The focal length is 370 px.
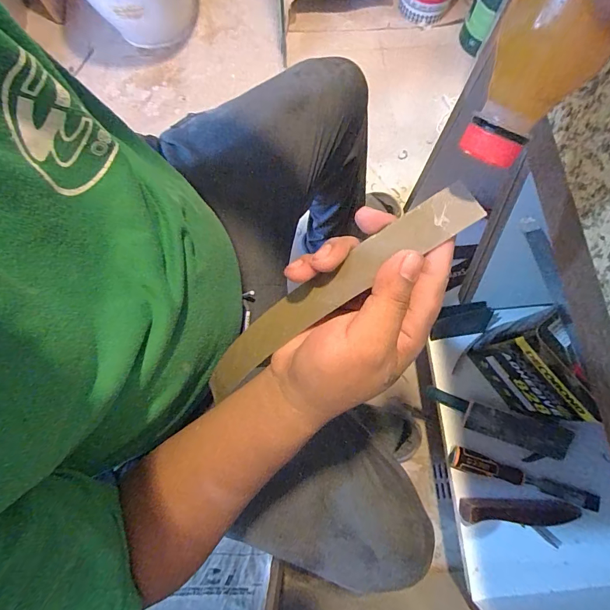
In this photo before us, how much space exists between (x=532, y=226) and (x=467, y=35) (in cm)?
97.6

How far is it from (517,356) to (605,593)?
46.7cm

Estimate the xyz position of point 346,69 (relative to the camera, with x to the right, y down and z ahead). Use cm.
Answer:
(5.6, -32.3, 51.3)

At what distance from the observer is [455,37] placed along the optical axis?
3.985 ft

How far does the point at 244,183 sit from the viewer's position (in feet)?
1.576

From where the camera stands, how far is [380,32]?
1222mm

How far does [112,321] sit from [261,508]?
250mm

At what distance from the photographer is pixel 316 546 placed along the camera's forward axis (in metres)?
0.383

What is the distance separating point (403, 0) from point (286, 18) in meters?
0.379

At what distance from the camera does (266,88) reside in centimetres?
50.6

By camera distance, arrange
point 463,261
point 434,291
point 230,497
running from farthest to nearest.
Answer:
point 463,261 > point 230,497 > point 434,291

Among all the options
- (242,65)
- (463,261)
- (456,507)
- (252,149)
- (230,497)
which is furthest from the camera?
(242,65)

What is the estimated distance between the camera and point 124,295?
281 millimetres

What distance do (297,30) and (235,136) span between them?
0.954m

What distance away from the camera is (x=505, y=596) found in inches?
25.40

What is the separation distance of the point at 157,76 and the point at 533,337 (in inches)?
48.03

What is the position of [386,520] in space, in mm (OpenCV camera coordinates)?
(84, 224, 388)

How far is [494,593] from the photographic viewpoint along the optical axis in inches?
25.47

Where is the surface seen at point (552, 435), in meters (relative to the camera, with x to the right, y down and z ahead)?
(0.449, 0.237, 0.677)

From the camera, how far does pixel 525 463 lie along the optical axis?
2.308 feet

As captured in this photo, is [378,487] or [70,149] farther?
[378,487]

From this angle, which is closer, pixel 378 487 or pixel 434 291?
pixel 434 291

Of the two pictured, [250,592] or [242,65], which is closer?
[250,592]
